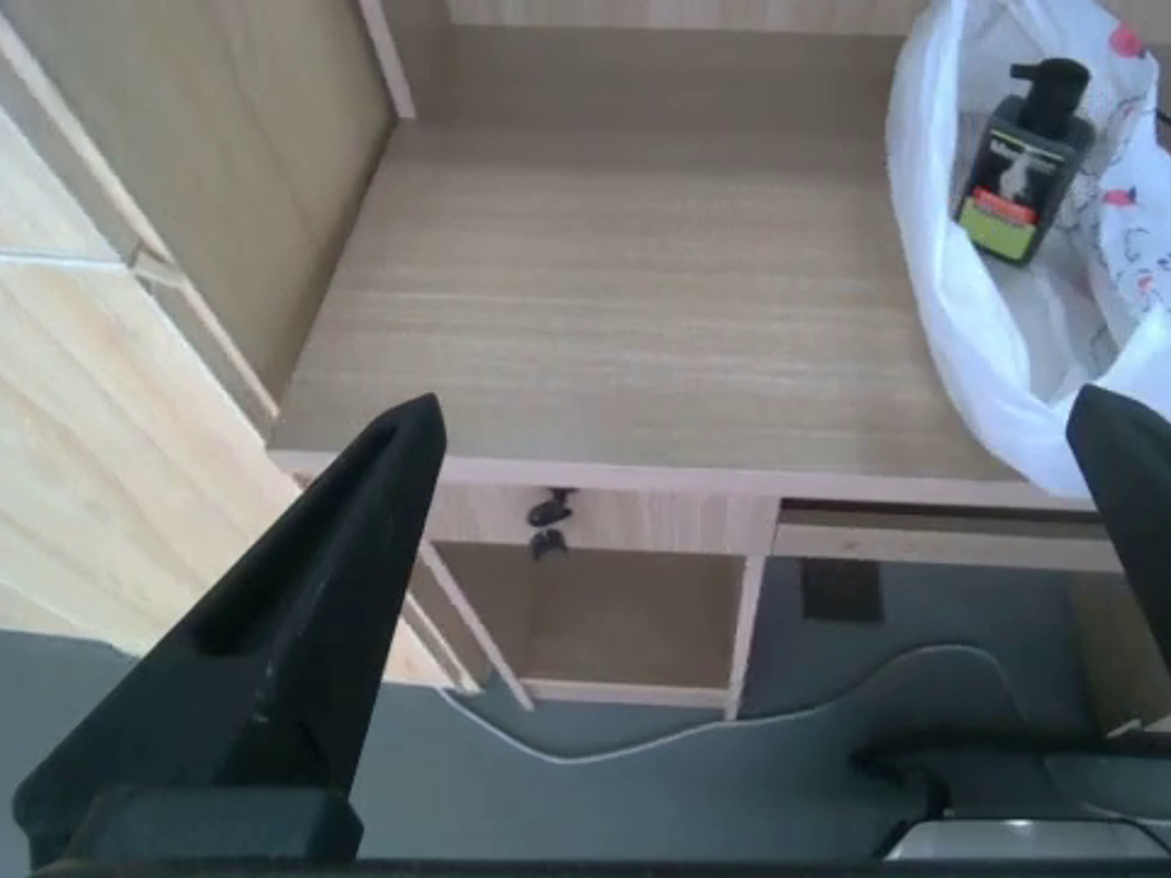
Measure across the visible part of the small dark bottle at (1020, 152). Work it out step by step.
Actual size ≈ 5.9 cm
Edge pixels: (984, 137), (1072, 175)
Apparent size = √((1072 − 984)² + (175 − 137)²) = 96 px
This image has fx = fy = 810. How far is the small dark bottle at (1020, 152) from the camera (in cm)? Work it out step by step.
Depth = focal length × actual size / apparent size = 810 × 5.9 / 96 = 49.8 cm
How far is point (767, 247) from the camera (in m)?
0.58
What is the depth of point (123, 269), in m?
0.43
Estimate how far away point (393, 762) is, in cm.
107.4
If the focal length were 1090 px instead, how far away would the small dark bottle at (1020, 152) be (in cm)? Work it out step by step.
Depth = focal length × actual size / apparent size = 1090 × 5.9 / 96 = 67.0 cm
